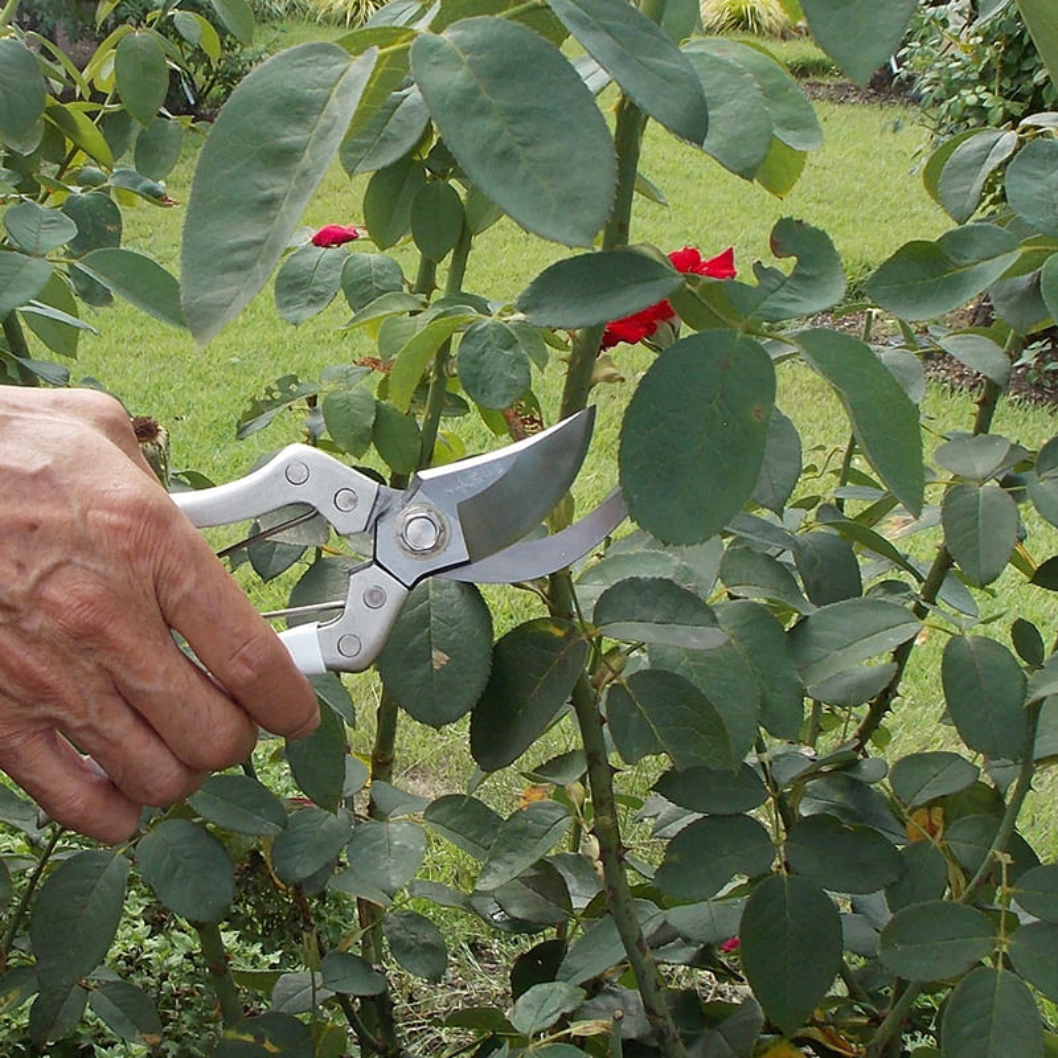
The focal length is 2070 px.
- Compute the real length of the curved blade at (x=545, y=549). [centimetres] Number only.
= 5.6
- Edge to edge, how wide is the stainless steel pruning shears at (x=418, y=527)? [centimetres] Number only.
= 5.4
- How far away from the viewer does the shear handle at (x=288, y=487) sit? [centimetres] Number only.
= 62.0
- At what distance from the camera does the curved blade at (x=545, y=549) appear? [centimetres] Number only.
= 61.0
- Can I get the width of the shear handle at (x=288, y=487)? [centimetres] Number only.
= 1.7
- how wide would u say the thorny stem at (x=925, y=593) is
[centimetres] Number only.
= 0.6
